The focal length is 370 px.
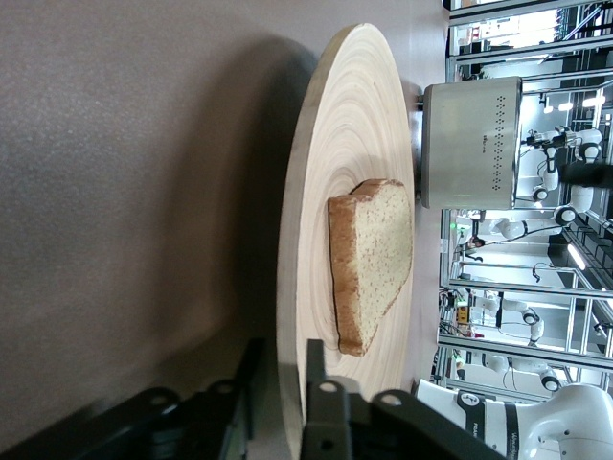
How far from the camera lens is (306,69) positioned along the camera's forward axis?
24.1 centimetres

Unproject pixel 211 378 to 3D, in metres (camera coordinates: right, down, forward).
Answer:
(-0.044, 0.064, 0.164)

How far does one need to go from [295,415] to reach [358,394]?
0.030 m

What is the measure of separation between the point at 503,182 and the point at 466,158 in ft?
0.258

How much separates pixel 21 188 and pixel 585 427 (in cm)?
93.5

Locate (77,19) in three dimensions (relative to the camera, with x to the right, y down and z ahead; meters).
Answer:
(-0.065, -0.060, 0.103)

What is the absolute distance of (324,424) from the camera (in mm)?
94

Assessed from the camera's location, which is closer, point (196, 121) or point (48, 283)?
point (48, 283)

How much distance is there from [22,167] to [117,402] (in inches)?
3.04

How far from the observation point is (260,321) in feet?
0.653

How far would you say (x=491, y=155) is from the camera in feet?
2.206

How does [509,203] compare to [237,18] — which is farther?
[509,203]

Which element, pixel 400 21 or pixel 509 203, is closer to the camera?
pixel 400 21

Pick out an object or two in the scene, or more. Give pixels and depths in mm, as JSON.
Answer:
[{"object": "toast", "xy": [373, 259], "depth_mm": 284}]

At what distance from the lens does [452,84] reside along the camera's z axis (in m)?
0.701

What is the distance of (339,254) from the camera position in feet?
0.823

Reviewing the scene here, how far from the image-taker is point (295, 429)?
14.1 centimetres

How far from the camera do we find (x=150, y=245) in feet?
0.427
